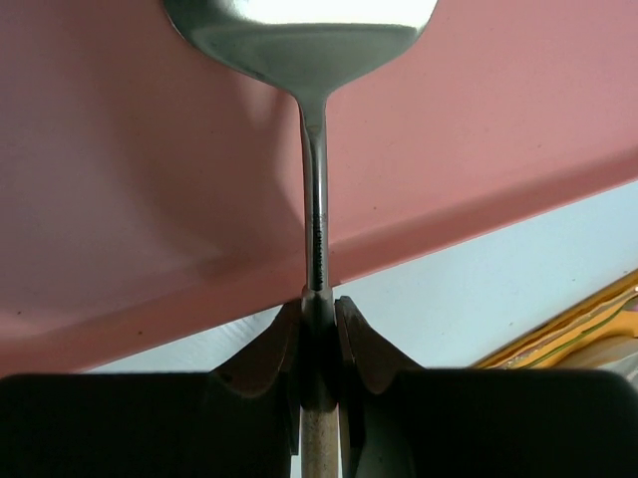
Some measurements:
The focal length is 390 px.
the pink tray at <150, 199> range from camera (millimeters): 104
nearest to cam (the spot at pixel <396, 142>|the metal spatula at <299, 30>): metal spatula at <299, 30>
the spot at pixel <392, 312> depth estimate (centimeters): 19.6
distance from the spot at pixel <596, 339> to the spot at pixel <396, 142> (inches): 14.4
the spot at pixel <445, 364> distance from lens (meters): 0.279
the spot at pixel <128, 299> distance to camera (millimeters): 123
